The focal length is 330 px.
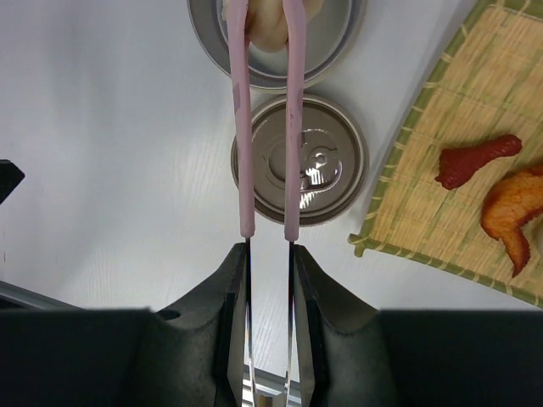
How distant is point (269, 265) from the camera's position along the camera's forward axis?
34.8 cm

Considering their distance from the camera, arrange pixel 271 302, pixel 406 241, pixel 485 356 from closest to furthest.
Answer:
pixel 485 356 → pixel 406 241 → pixel 271 302

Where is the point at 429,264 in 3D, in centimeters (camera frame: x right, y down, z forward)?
(14.4, 5.4, 30.6)

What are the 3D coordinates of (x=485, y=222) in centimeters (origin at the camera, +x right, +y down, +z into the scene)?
(17.7, 1.3, 27.6)

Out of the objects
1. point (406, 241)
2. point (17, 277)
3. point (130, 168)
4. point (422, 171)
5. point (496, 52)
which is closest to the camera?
point (496, 52)

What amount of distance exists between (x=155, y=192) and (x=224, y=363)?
293mm

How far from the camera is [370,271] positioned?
33.2cm

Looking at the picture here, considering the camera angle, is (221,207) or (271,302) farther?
(271,302)

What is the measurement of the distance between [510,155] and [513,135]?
1.9 cm

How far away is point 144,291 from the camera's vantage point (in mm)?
390

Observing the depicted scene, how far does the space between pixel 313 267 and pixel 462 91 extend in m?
0.212

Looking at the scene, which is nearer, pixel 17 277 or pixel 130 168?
pixel 130 168

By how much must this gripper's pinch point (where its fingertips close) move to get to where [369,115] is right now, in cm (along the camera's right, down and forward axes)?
(7.9, -9.4, 12.0)

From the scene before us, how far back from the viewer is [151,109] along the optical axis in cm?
29.4

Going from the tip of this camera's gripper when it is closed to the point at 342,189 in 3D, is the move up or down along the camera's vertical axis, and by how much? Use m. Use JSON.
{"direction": "up", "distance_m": 0.035}

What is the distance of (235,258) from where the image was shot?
12.2 cm

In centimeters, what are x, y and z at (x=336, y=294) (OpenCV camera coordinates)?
(1.6, 2.3, 8.8)

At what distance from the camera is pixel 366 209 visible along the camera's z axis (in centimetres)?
30.4

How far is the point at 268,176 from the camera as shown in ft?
0.978

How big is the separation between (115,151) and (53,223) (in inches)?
5.04

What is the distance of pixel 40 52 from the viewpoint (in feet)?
0.941

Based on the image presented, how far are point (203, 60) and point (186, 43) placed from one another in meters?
0.018

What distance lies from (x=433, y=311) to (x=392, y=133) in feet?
0.857

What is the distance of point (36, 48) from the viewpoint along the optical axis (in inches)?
11.25

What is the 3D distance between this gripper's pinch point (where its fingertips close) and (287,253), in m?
0.191

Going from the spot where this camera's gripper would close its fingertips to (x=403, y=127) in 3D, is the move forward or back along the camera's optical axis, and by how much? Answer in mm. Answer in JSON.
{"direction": "forward", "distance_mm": 111}

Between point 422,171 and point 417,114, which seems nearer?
point 417,114
